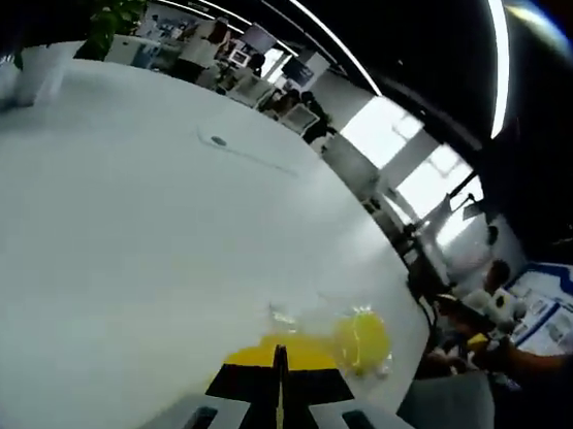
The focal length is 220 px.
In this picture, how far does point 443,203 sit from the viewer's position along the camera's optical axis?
31.40 inches

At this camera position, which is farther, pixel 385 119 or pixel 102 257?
pixel 385 119

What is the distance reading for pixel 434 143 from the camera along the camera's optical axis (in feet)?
12.518

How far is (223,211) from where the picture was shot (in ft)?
0.935

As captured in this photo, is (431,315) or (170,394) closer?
(170,394)

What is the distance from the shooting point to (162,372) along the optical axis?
104mm

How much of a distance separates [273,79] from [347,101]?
7.048 ft

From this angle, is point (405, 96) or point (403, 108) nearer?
point (405, 96)

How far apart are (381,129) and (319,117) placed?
2483mm

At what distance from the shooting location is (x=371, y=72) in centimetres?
394.8

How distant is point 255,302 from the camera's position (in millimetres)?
209

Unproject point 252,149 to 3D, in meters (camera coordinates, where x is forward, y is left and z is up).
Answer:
(0.537, 0.085, 0.168)

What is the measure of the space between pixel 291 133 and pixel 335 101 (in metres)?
5.253

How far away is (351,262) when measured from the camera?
1.419 feet

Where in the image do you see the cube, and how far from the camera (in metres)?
(301,353), 0.091 metres

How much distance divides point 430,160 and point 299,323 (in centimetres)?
494.4

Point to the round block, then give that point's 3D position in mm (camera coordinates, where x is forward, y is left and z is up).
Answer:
(363, 341), at (209, -91, -143)

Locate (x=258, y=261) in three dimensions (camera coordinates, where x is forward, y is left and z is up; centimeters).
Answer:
(25.8, 3.4, -5.6)

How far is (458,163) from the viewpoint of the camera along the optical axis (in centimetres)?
344.1
